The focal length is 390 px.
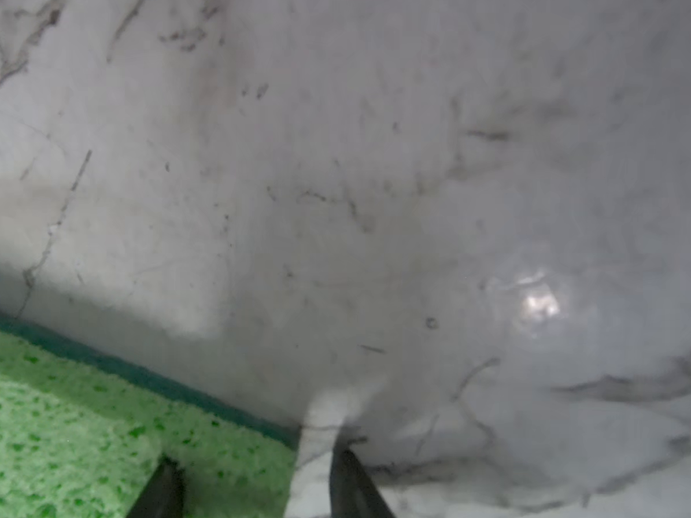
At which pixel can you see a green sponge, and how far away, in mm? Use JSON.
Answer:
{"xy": [54, 443], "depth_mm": 78}

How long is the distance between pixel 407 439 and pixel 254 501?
3.7 cm

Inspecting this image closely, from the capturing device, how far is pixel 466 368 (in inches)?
3.34

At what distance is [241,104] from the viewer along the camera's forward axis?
0.229ft

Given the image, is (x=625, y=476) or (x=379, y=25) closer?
(x=379, y=25)

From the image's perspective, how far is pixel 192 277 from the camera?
0.08 m

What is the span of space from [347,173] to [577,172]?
0.119 feet

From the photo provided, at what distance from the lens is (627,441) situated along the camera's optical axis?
3.46 inches

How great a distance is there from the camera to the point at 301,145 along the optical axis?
2.83 inches

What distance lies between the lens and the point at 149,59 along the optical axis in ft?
0.22

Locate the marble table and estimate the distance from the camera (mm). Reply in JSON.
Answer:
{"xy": [532, 304], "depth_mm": 80}

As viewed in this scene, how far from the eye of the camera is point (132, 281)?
82mm

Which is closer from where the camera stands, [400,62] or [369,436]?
[400,62]

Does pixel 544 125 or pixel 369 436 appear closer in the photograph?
pixel 544 125

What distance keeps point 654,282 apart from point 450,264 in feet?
0.10

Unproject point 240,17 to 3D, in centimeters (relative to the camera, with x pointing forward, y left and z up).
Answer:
(6.5, 1.8, 3.9)

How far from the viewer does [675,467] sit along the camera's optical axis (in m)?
0.09

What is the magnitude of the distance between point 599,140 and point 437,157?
23 millimetres

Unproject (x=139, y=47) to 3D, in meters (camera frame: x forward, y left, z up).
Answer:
(0.067, 0.039, 0.038)
